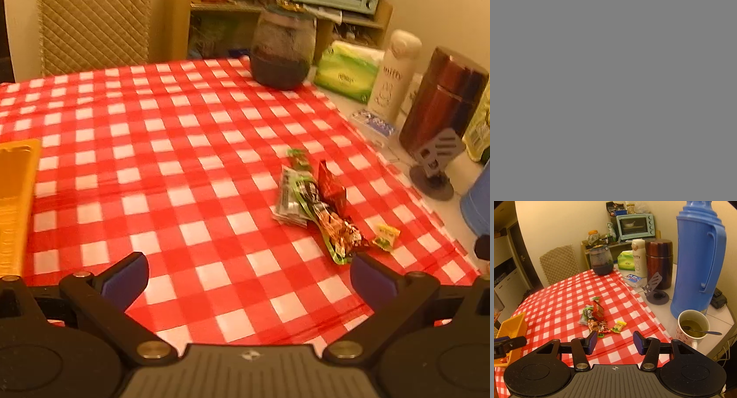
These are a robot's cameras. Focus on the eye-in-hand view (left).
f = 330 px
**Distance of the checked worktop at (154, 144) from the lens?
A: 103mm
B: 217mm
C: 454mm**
C

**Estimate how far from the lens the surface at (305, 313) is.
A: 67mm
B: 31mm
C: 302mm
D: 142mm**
C

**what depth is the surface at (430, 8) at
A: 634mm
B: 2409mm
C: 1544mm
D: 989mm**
D

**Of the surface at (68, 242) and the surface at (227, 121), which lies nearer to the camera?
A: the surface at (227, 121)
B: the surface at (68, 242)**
B

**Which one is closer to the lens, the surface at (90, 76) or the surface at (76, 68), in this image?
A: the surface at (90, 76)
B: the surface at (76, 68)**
A

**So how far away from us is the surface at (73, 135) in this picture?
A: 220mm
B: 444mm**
B

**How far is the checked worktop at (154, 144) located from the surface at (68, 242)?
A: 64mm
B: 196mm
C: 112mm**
B

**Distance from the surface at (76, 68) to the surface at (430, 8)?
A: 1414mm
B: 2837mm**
A

